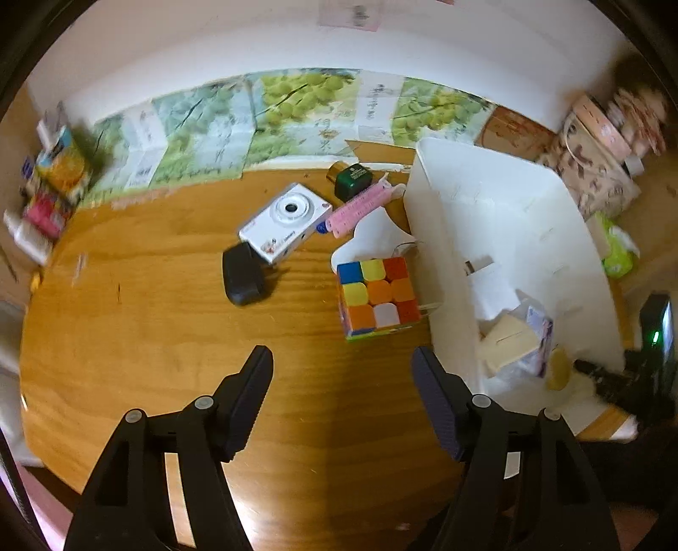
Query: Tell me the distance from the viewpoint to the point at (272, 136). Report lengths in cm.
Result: ~33.3 cm.
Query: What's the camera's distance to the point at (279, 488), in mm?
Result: ~176 mm.
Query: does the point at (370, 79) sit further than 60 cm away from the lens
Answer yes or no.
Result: No.
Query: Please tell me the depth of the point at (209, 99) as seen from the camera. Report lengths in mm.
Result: ~268 mm.
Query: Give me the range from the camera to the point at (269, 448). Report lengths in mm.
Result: ~190 mm.
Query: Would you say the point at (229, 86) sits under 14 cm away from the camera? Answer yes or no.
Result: No.
